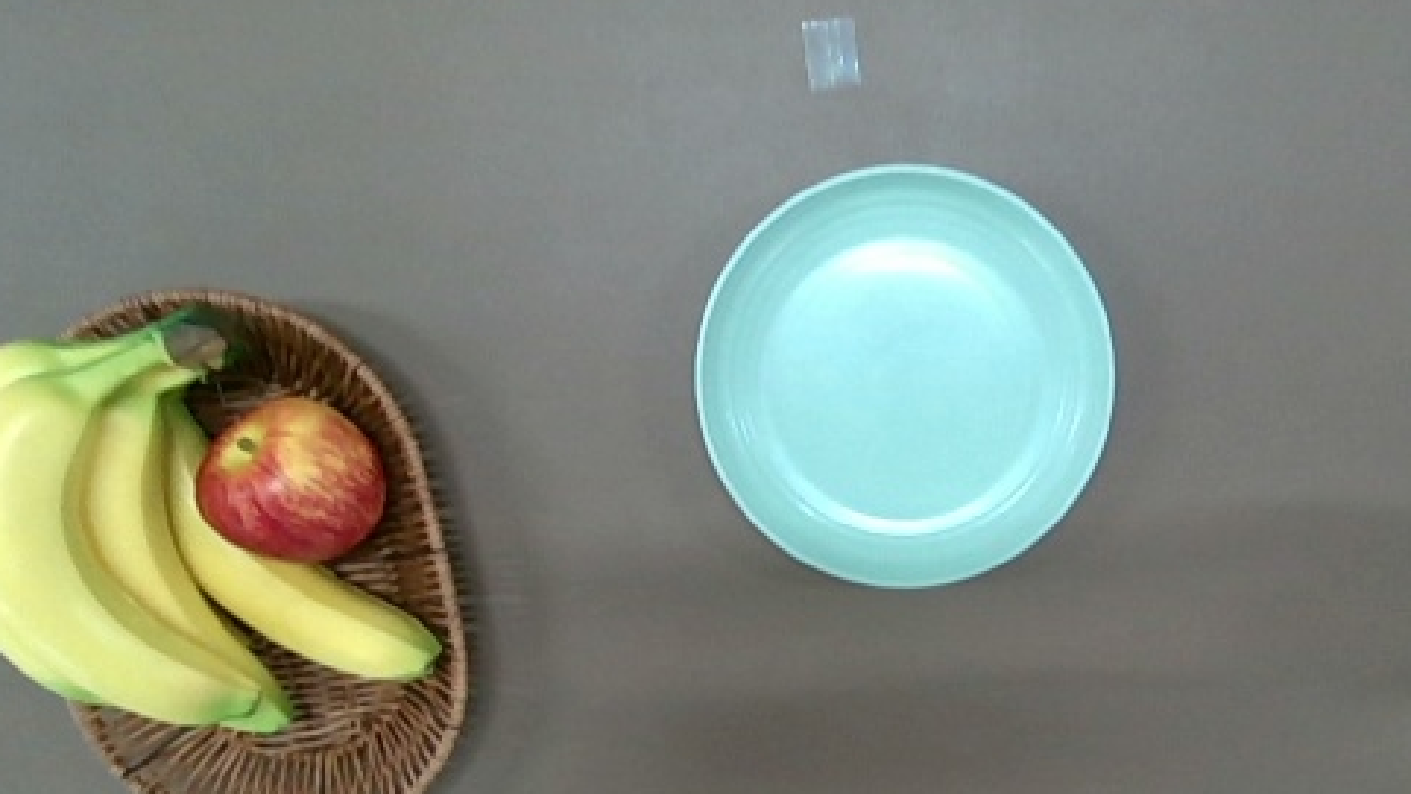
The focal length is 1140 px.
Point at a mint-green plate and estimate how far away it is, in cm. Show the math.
Pixel: (906, 341)
Endpoints: (906, 165), (906, 587)
Span in pixels = 587 - 165 = 422 px
True span ~ 19.8 cm
Depth = focal length * true span / span in pixels = 1140 * 19.8 / 422 = 53.5 cm
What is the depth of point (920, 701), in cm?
59.2
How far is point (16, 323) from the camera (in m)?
0.556
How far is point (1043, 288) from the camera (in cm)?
53.7
